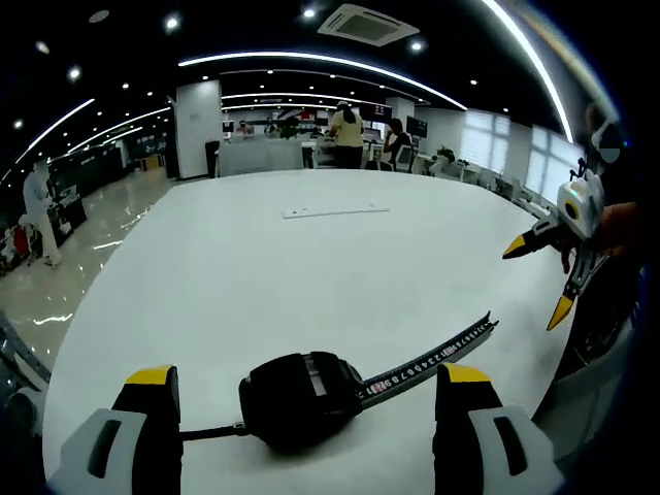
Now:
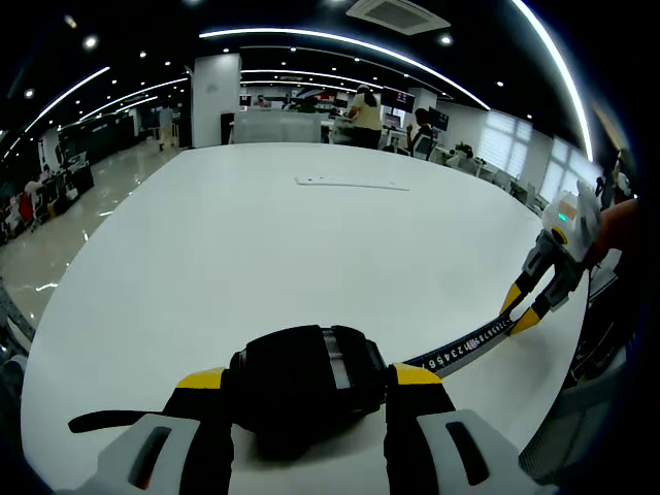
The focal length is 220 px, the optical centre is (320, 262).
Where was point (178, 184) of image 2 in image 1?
[172, 224]
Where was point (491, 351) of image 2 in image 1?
[469, 354]
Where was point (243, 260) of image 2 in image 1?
[240, 297]
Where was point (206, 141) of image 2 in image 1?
[193, 171]
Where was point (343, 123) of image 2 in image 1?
[326, 142]
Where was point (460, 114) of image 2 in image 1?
[438, 119]
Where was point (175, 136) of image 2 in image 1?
[162, 167]
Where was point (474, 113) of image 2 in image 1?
[452, 115]
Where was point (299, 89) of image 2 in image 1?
[279, 110]
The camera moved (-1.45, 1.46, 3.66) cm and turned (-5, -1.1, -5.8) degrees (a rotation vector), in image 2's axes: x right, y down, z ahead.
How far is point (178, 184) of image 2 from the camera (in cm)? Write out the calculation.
Match in image 1: (172, 224)
Lens distortion: too large to triangulate
Depth by eye ≈ 43.7 cm
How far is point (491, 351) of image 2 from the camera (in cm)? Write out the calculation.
Match in image 1: (469, 354)
Lens distortion: too large to triangulate
Depth by eye ≈ 17.6 cm
